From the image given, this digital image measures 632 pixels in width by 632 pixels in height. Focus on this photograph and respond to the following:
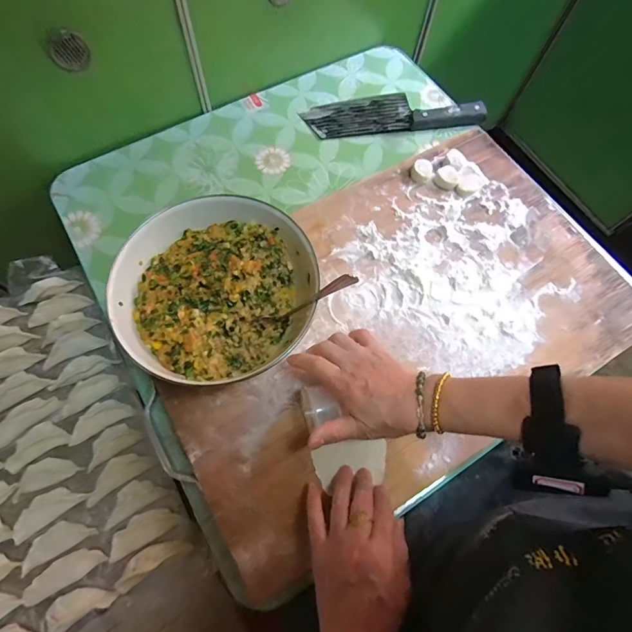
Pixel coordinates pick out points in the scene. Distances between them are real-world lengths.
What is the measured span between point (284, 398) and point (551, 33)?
112.2cm

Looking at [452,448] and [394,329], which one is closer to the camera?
[452,448]

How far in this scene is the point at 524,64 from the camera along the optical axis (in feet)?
3.525

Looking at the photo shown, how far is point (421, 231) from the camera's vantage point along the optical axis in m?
0.501

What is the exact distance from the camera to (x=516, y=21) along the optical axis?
100.7cm

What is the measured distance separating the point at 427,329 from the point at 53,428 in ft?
1.450

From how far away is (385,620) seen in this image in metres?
0.296

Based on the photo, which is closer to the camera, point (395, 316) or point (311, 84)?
point (395, 316)

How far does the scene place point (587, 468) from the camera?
306 mm

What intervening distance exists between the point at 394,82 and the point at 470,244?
1.082 feet

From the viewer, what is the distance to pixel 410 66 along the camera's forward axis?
2.125 feet

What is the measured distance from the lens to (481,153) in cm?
56.3

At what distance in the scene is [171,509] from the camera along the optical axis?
42.2 cm

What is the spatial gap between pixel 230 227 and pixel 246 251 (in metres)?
0.044

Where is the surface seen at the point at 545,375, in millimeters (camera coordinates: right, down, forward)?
(189, 49, 318)

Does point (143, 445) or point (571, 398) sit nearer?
point (571, 398)

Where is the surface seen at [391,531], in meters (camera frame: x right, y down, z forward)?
(0.064, 0.183, 0.327)

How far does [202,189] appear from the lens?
53.5 centimetres

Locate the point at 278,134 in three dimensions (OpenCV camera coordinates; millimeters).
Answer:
(-56, -272, 581)

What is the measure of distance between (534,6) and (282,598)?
129.7 cm

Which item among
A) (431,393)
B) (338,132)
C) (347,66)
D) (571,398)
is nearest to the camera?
(571,398)

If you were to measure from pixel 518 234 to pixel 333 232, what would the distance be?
9.57 inches

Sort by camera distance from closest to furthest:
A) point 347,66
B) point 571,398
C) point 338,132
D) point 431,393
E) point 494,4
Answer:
point 571,398 → point 431,393 → point 338,132 → point 347,66 → point 494,4
